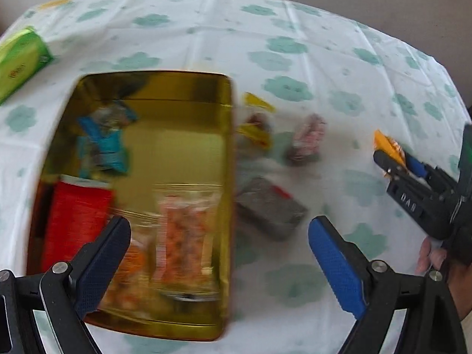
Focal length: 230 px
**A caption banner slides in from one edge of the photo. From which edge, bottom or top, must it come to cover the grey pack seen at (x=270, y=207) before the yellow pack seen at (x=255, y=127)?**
Bottom.

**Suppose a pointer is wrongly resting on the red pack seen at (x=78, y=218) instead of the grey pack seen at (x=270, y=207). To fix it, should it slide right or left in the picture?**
Right.

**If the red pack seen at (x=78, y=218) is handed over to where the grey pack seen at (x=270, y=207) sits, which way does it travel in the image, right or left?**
Right.

